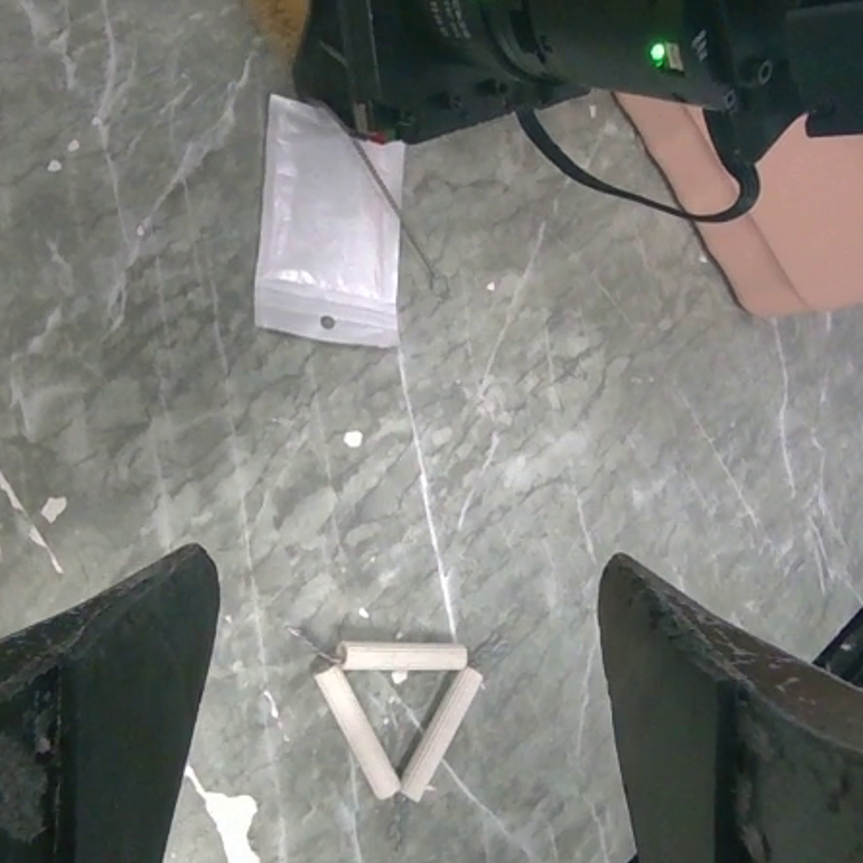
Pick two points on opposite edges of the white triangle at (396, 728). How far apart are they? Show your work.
Actual size ~ 5.5 cm
Opposite edges: (394, 791), (400, 643)
Size in pixels = sqrt((400 - 394)**2 + (791 - 643)**2) = 148 px
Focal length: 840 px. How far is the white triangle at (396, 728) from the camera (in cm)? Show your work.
Depth = focal length * actual size / size in pixels = 840 * 5.5 / 148 = 31.2 cm
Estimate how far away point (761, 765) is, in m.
0.074
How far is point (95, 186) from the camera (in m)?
0.299
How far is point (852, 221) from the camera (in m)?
0.352
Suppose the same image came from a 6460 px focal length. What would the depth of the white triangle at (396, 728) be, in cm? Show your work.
Depth = focal length * actual size / size in pixels = 6460 * 5.5 / 148 = 240.1 cm
